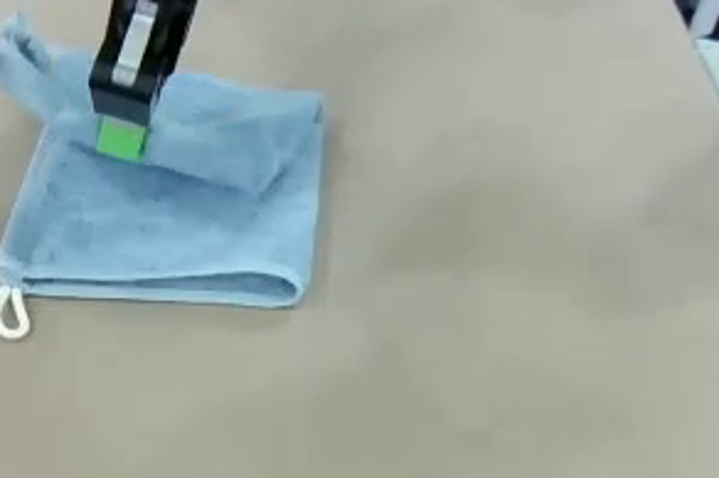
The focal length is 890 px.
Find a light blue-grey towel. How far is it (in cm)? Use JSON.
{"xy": [208, 220], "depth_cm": 50.6}
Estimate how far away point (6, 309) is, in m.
0.465
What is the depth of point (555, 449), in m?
0.424
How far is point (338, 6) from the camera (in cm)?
65.5
